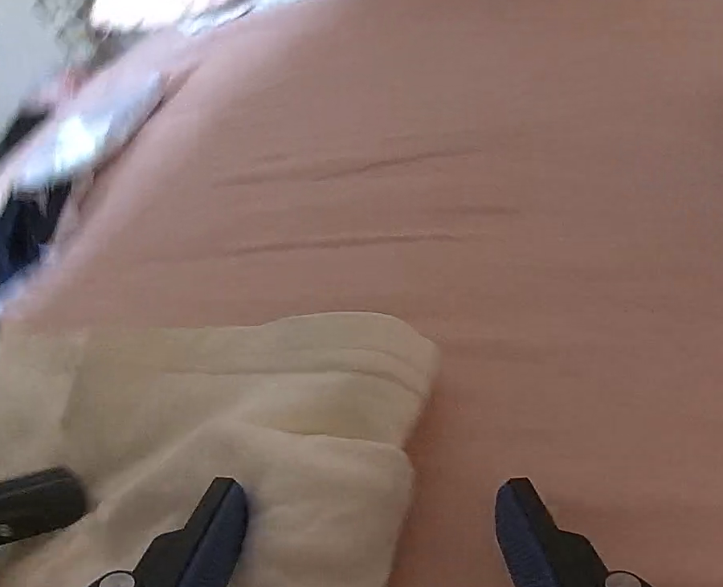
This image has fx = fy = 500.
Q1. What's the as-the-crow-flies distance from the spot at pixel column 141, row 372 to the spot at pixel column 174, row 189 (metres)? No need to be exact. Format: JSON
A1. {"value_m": 0.20}

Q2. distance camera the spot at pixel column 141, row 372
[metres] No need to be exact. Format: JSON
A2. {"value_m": 0.20}

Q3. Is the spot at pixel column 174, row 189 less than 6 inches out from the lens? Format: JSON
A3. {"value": false}

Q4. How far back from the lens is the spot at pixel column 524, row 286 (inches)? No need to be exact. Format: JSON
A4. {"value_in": 7}

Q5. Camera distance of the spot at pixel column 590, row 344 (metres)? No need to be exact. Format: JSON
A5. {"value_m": 0.15}

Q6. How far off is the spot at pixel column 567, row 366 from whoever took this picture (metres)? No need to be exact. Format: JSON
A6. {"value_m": 0.15}

